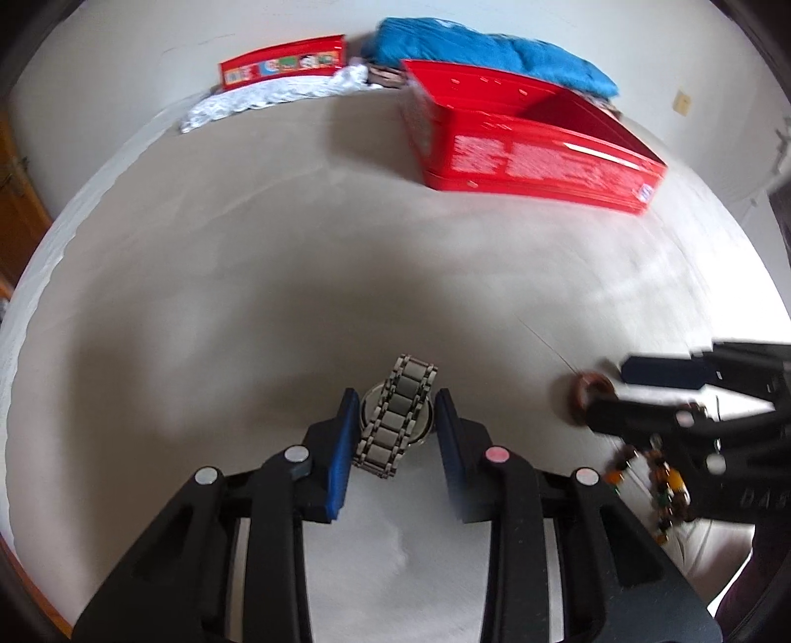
Which is the more faraway one, the red box @ column 484, row 130 or the silver metal-link watch?
the red box
Can I get the width of the silver metal-link watch?
1.6 cm
